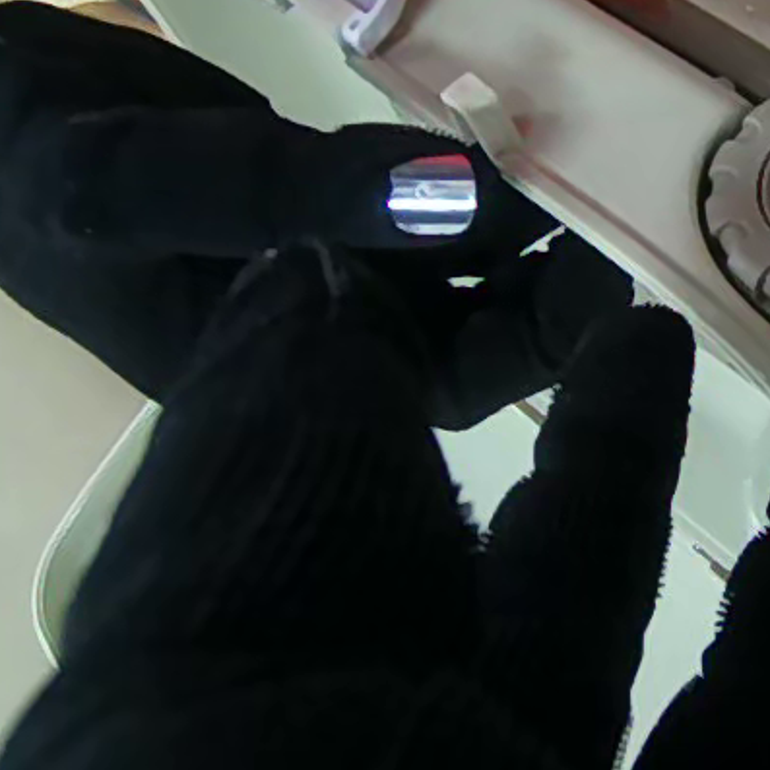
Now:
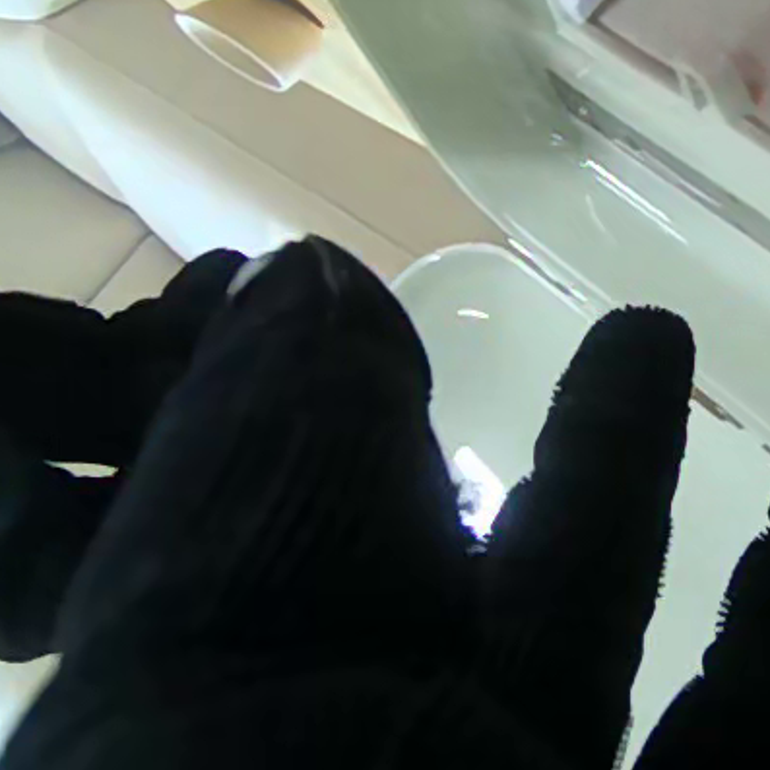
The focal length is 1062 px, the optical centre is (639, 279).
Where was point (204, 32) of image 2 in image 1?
hidden
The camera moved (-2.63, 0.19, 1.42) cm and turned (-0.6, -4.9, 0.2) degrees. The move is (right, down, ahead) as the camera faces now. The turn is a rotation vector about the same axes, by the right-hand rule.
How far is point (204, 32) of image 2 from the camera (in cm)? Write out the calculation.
In image 1: hidden, so can't triangulate
Estimated depth ≈ 65.9 cm
